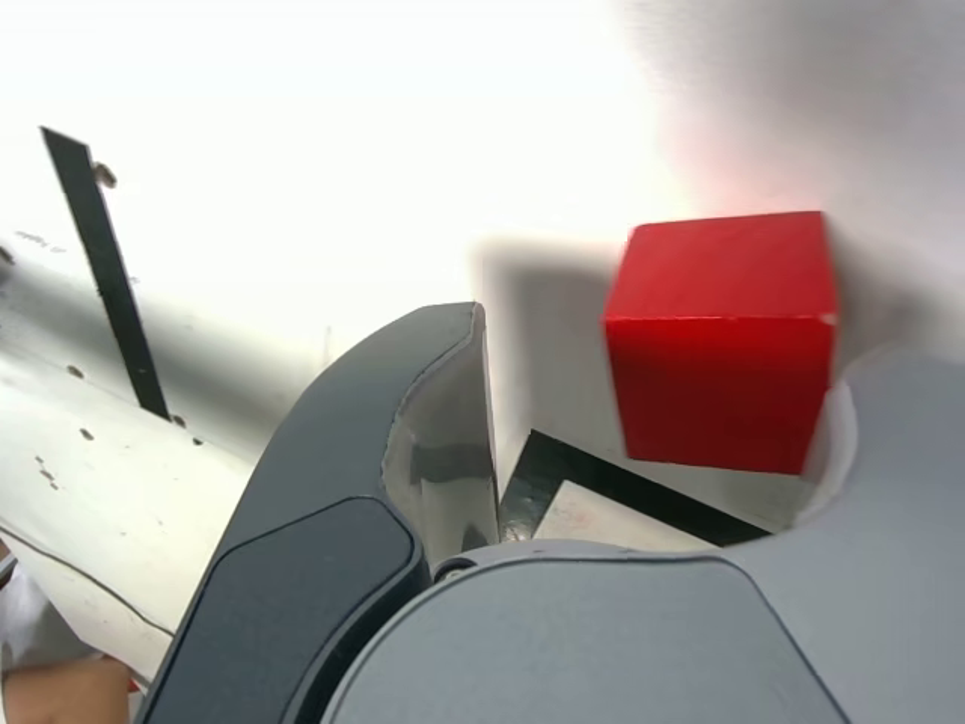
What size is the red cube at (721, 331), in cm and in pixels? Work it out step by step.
Physical size ≈ 5.4 cm
Edges: (713, 219), (732, 468)
Size in the image = √((732 − 713)² + (468 − 219)²) = 250 px
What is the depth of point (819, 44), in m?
0.106
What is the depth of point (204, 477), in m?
0.327
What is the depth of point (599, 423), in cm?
18.8
